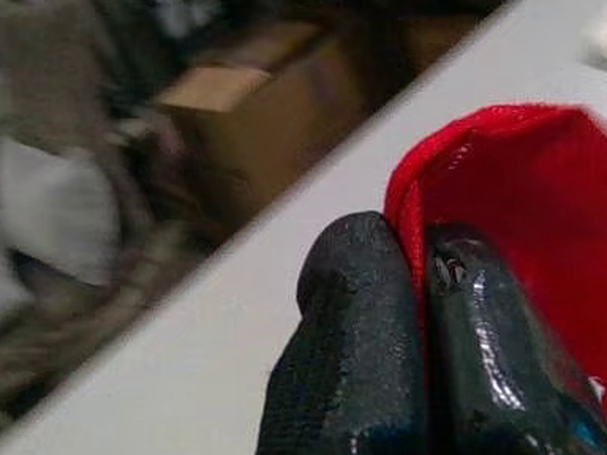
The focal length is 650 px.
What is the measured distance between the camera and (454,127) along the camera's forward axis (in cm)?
8.9

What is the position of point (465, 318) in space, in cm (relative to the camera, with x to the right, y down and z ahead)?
(1.7, 1.0, 6.6)

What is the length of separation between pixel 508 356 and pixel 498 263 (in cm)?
1.6

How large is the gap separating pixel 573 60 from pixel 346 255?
0.611 m

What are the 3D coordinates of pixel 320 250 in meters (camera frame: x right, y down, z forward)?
(0.002, 0.003, 0.083)

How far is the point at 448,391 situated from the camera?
0.205ft

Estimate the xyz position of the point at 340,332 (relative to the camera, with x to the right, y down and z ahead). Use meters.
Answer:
(0.004, 0.011, 0.066)

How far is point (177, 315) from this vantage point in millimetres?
537

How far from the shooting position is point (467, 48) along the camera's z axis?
715mm

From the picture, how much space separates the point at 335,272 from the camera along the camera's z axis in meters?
0.074

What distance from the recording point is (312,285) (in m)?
0.078

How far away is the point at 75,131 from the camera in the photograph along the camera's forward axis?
3.586ft

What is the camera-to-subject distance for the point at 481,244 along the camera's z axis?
78 mm

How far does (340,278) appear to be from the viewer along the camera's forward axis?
73mm
